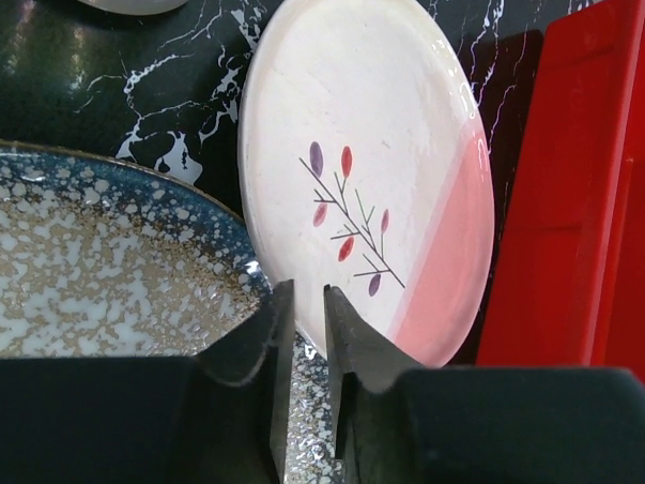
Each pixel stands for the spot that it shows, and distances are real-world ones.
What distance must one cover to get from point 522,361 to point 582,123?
0.573 ft

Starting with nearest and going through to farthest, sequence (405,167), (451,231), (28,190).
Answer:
1. (28,190)
2. (405,167)
3. (451,231)

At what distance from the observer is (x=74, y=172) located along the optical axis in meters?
0.13

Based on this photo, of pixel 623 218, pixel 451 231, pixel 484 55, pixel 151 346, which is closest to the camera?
pixel 151 346

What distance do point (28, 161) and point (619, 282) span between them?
567 millimetres

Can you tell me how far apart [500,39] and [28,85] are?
32.3cm

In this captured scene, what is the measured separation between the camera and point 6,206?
0.12 m

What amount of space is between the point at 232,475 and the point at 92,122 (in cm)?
15.2

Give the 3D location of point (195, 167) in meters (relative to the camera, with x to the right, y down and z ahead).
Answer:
(-0.054, -0.031, 0.174)

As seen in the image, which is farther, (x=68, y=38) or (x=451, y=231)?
(x=451, y=231)

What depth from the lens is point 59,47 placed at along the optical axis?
142 mm

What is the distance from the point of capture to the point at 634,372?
44.8 cm

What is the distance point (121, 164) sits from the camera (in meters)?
0.14

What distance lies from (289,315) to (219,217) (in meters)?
0.07

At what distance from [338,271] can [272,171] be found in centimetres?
5.6

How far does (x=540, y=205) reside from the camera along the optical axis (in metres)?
0.30

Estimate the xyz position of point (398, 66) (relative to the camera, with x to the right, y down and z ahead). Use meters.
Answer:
(0.041, -0.095, 0.225)

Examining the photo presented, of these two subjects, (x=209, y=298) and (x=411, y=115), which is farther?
(x=411, y=115)

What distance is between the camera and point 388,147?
22.0 cm

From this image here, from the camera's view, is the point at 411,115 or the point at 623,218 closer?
the point at 411,115

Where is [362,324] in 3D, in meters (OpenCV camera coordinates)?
(0.010, 0.020, 0.102)

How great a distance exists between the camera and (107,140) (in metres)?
0.15

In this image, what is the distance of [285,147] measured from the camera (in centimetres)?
17.0
